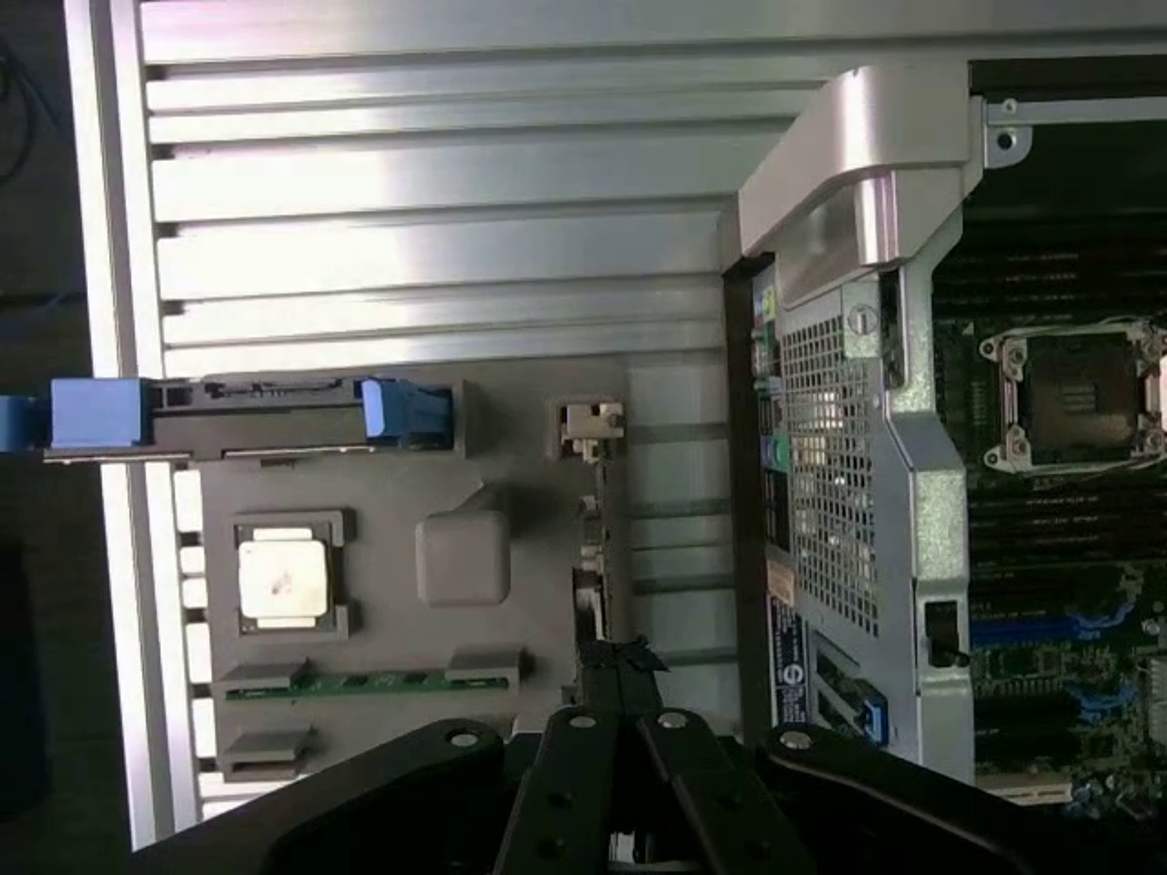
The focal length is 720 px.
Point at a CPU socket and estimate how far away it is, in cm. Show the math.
Position in the image: (1080, 383)
Edges: (1072, 327), (1077, 471)
Apparent span = sqrt((1077 - 1072)**2 + (471 - 327)**2) = 144 px
True span ~ 7.3 cm
Depth = focal length * true span / apparent span = 720 * 7.3 / 144 = 36.5 cm
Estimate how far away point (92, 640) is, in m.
1.226
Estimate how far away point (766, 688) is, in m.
0.367
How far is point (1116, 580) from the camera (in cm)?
36.7
